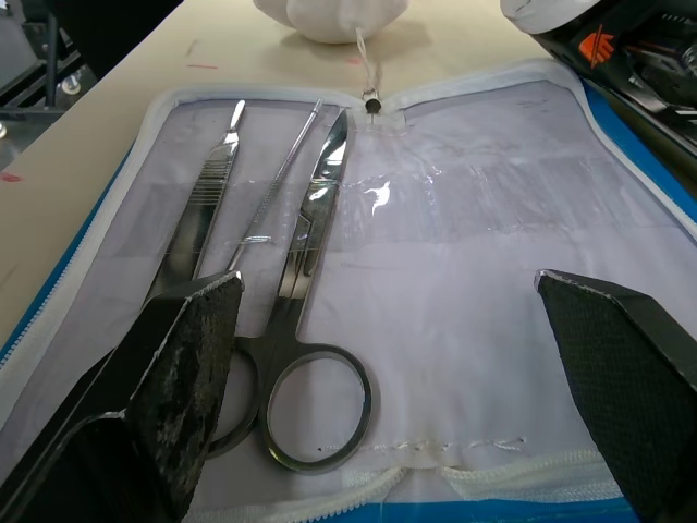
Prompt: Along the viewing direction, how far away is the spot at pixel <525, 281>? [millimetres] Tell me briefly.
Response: That's 105mm.

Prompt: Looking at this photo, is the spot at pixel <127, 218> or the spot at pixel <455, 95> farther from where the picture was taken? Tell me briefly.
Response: It's the spot at pixel <455, 95>.

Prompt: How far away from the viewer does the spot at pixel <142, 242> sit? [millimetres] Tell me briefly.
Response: The depth is 118mm.

